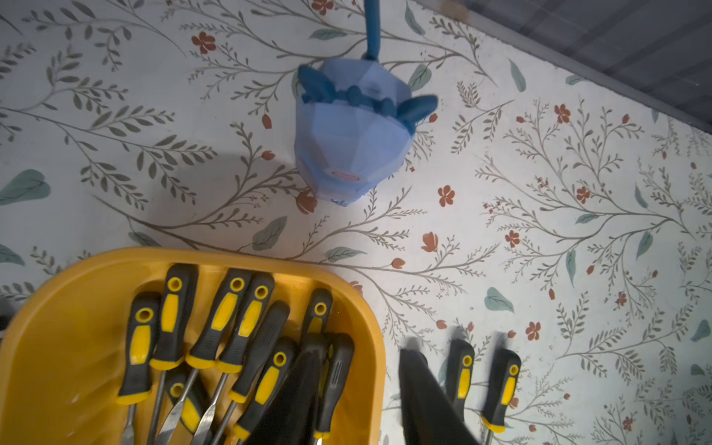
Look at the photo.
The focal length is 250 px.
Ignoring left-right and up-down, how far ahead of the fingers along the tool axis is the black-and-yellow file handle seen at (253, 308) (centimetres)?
About 6.1 centimeters.
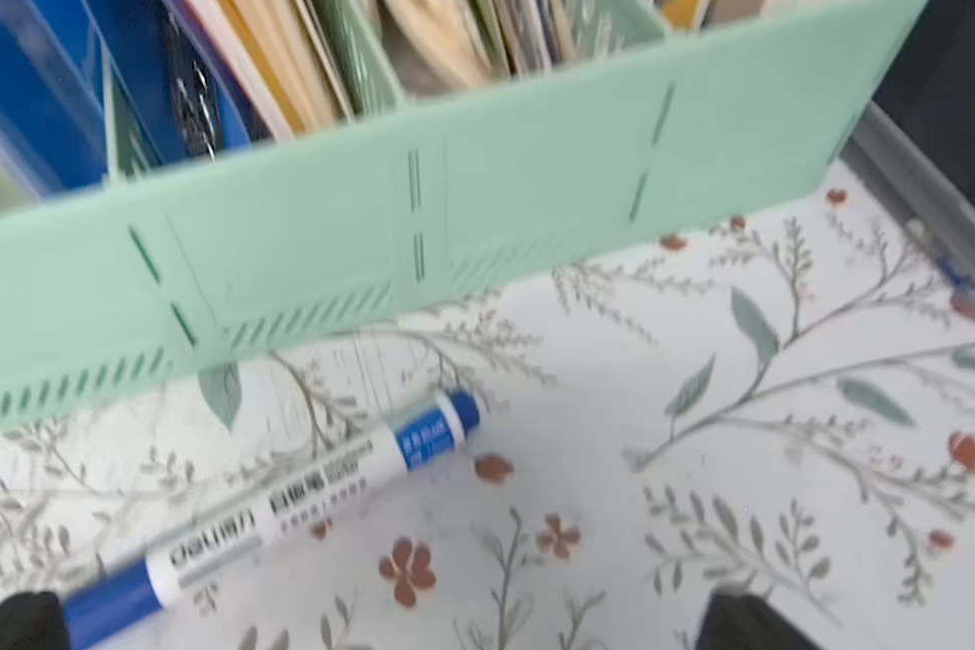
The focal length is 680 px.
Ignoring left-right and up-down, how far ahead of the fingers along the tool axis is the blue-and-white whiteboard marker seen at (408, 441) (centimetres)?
About 10.4 centimeters.
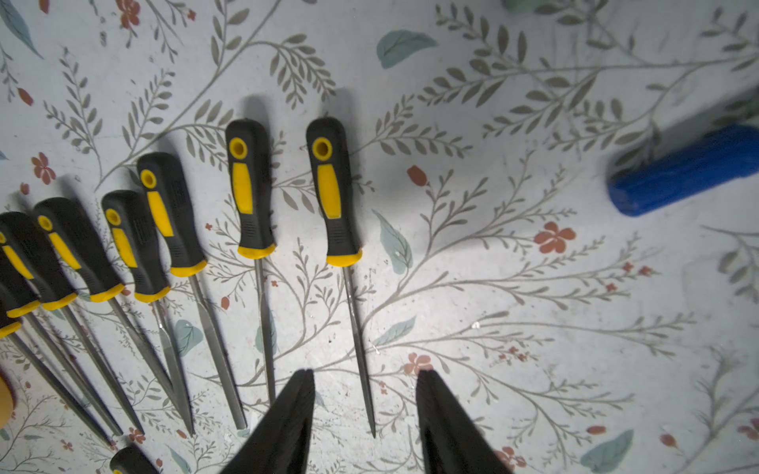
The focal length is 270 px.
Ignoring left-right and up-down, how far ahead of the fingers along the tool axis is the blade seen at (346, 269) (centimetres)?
About 4.8 centimeters.
